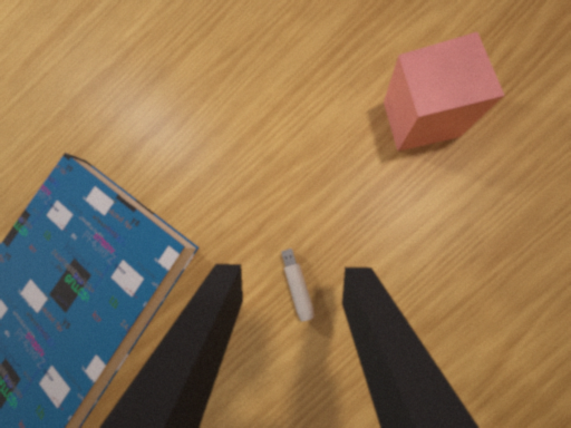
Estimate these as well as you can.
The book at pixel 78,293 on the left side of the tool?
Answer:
yes
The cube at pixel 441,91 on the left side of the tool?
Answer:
no
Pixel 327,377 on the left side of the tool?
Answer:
no
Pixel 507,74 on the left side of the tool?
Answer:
no
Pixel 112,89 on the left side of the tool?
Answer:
yes
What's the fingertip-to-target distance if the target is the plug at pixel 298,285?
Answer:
about 4.3 cm
